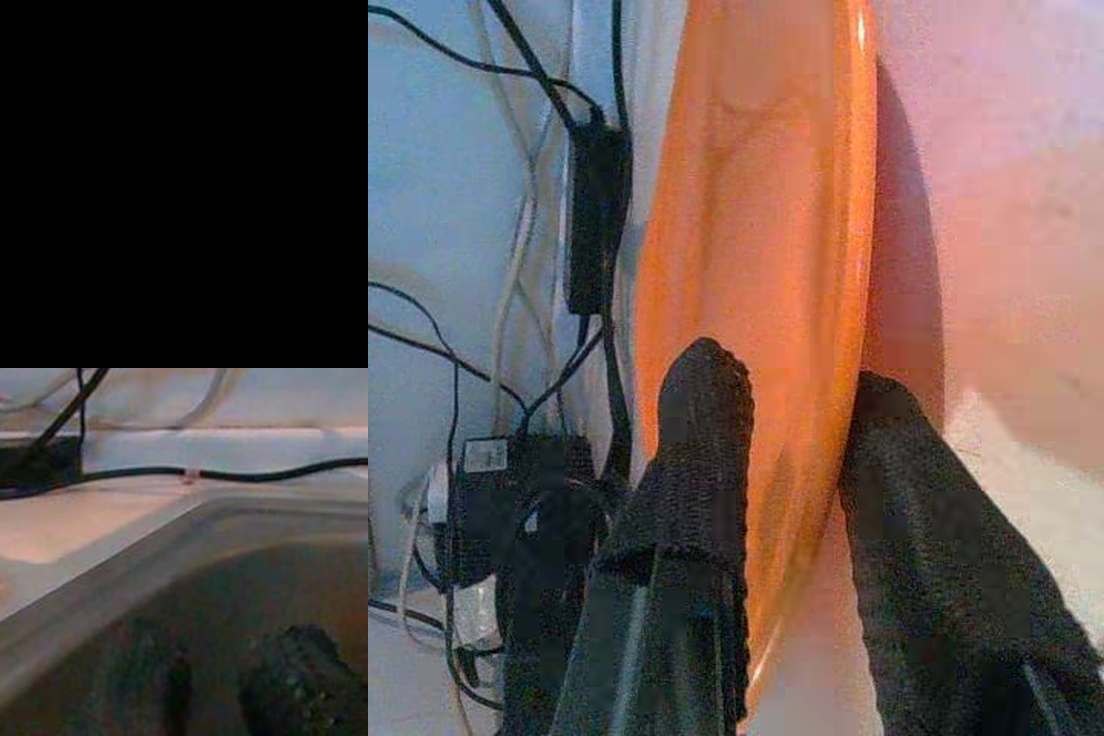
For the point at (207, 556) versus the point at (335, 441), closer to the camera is the point at (207, 556).
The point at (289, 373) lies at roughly 46.9 cm from the camera.
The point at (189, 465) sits 50.7 cm from the camera.
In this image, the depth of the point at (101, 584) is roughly 31.2 cm.
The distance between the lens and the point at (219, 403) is 49.8 cm.
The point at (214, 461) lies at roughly 49.8 cm from the camera.
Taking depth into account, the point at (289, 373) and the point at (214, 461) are 8.1 cm apart.
